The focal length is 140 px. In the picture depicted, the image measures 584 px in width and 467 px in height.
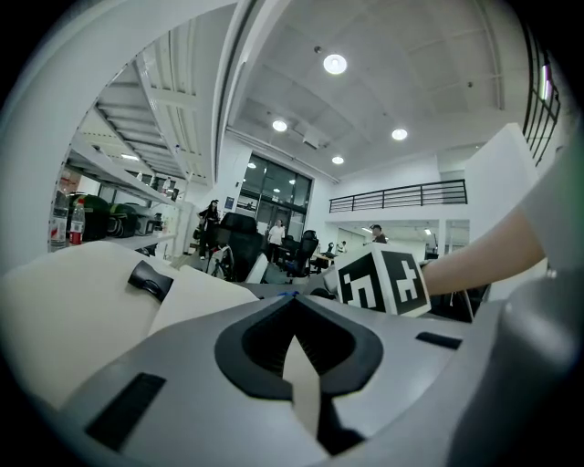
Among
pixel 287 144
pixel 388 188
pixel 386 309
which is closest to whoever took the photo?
pixel 386 309

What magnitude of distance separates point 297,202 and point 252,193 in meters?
2.359

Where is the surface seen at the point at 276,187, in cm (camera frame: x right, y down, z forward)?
(-75.8, -201.1, 635.0)

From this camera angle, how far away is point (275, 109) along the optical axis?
4.385m

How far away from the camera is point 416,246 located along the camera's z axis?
18.112 feet

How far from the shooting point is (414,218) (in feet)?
12.541

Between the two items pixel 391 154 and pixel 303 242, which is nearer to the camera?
pixel 303 242

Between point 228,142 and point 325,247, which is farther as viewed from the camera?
point 325,247

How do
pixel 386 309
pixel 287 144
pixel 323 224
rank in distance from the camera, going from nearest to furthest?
pixel 386 309 → pixel 287 144 → pixel 323 224

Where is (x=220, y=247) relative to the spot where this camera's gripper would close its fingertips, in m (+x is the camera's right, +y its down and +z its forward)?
(-0.556, 0.084, 0.870)

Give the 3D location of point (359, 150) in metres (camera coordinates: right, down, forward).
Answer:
(3.096, -3.689, 5.482)

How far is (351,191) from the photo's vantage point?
6.516 meters

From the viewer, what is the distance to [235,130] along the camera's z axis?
14.893 ft

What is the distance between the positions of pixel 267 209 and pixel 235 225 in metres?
5.049

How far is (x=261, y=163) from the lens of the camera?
5970mm

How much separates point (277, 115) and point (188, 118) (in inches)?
166.98

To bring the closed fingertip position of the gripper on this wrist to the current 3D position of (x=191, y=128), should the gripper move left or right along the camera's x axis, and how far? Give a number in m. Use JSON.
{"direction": "left", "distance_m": 1.901}

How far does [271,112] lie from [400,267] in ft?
21.479

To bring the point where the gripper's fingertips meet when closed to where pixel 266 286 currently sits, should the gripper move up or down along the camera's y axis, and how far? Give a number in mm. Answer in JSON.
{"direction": "down", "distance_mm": 206}

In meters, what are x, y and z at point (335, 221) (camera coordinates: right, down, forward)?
(2.244, -0.442, 6.939)

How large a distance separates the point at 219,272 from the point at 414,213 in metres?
5.699

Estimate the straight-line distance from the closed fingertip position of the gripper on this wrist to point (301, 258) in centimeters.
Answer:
224.6

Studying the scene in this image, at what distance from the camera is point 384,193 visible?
5.010m

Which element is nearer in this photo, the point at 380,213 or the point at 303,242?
the point at 303,242

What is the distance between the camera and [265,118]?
4.790m

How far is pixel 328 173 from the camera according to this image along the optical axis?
7.522 meters

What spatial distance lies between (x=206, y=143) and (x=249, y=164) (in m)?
3.921
